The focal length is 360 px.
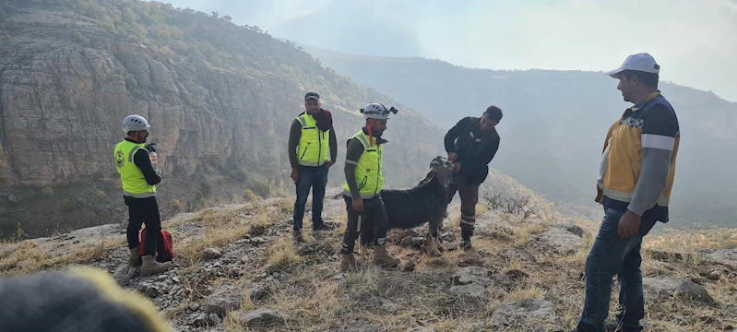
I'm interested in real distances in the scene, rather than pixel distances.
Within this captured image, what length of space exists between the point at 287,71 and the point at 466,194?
147ft

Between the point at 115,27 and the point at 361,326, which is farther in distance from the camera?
the point at 115,27

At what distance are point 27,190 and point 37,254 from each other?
17740 millimetres

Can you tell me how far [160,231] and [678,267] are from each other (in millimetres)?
6417

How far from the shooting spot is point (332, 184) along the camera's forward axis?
3228 cm

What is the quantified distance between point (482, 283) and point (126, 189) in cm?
425

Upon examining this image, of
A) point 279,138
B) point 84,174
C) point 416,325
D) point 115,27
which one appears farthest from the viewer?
point 279,138

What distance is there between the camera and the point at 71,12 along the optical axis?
27.6m

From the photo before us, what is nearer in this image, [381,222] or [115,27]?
[381,222]

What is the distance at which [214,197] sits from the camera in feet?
79.9

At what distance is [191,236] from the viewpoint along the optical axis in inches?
256

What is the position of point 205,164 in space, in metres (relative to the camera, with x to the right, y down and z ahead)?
(-12.92, -0.11, 28.41)

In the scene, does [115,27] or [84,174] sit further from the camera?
[115,27]

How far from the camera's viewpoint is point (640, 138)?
2359 mm

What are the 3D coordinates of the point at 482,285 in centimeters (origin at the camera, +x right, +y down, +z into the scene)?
(121, 126, 379)

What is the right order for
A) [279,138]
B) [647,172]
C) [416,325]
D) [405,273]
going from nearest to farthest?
[647,172] → [416,325] → [405,273] → [279,138]

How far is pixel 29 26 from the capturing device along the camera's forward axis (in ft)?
76.3

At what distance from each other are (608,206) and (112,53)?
100ft

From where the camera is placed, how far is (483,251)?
5152 millimetres

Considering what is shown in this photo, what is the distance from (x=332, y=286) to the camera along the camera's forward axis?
382 centimetres

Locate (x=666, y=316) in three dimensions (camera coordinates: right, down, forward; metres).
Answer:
(2.52, 1.28, 3.04)

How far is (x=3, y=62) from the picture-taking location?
66.2 ft

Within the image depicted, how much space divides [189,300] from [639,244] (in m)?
4.19
